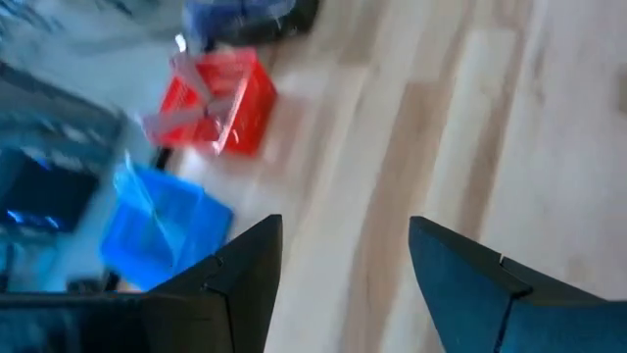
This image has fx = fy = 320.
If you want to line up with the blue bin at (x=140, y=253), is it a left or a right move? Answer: Left.
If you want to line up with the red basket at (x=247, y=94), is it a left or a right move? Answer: Left.
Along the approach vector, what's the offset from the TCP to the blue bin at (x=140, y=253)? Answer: 23.7 centimetres.
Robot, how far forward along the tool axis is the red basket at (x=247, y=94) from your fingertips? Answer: 24.7 centimetres.
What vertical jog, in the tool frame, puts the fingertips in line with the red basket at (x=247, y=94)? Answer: 2.5 centimetres up.
